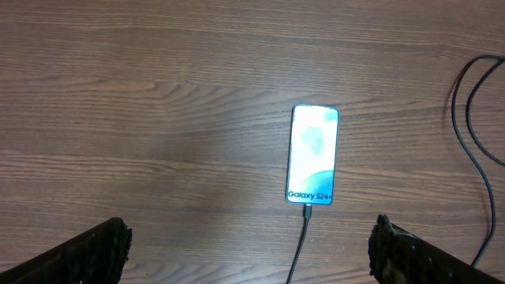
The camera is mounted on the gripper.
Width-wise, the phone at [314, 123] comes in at 7.5 cm.
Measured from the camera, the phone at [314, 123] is 41.3 cm away.
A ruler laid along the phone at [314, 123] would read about 15.8 cm.
